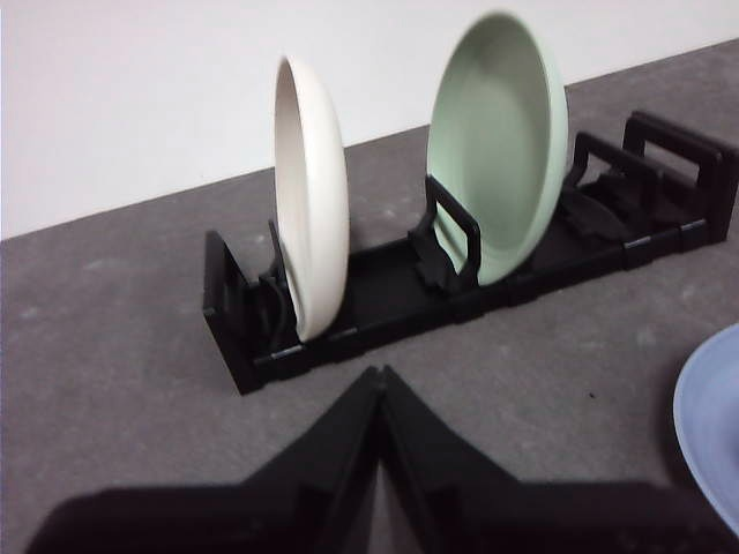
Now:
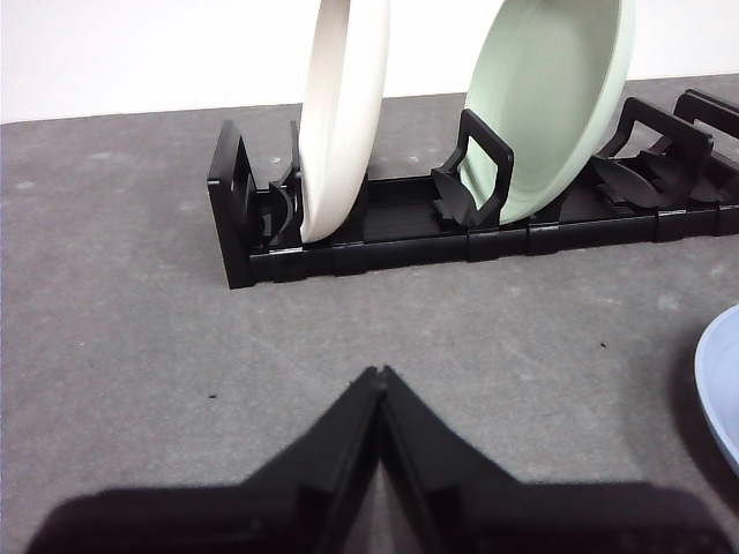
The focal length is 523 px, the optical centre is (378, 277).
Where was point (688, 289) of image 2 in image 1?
[663, 318]
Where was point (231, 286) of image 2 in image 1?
[242, 393]
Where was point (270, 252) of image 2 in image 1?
[272, 354]
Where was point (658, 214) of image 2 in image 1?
[624, 245]
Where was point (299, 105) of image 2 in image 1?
[271, 170]
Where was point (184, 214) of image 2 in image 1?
[184, 318]
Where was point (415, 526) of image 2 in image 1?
on the gripper
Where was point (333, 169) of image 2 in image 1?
[315, 286]
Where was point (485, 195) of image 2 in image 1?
[461, 254]
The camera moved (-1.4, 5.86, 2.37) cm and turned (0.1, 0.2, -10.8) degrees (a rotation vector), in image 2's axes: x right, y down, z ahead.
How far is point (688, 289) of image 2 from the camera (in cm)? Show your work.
In image 1: (663, 318)
Lens distortion: small
With the camera's turn undone = (663, 318) rotated by (-0.1, -0.2, 10.8) degrees = (648, 371)
Parallax in y = 371 - 289 = 82 px
Pixels from centre = 371 - 277 = 94 px
Depth = (focal length * move down - pixels from centre * move ahead) / parallax = (523 * 5.86 - 94 * 2.37) / 82 = (3064.78 - 222.78) / 82 = 2842 / 82 = 34.7 cm
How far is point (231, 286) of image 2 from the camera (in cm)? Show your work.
In image 1: (242, 393)
Lens distortion: small
With the camera's turn undone = (242, 393) rotated by (-0.1, -0.2, 10.8) degrees = (221, 366)
Parallax in y = 366 - 286 = 80 px
Pixels from centre = 366 - 277 = 89 px
Depth = (focal length * move down - pixels from centre * move ahead) / parallax = (523 * 5.86 - 89 * 2.37) / 80 = (3064.78 - 210.93) / 80 = 2853.85 / 80 = 35.7 cm
